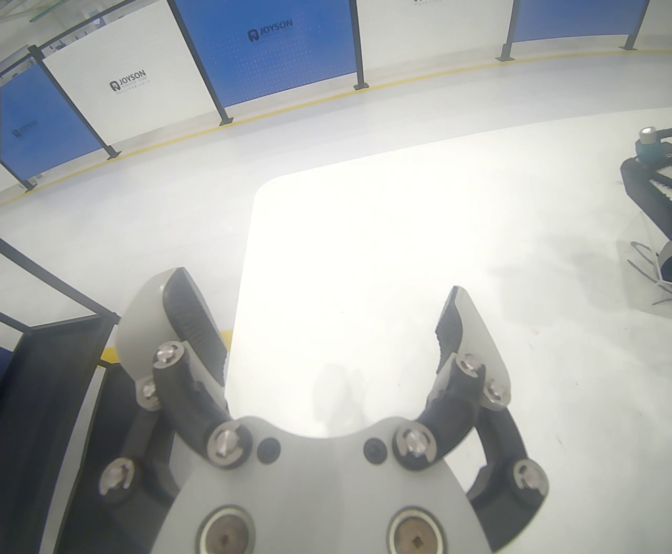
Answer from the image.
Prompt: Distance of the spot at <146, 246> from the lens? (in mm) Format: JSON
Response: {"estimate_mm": 1708}

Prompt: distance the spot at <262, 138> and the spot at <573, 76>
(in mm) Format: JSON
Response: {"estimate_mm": 2806}

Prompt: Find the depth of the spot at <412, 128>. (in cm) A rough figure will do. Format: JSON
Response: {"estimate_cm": 188}

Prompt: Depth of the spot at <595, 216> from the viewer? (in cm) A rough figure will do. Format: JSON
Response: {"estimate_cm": 28}

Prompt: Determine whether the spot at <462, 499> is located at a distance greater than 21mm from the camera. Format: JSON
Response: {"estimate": true}

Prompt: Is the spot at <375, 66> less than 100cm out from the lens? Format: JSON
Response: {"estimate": false}

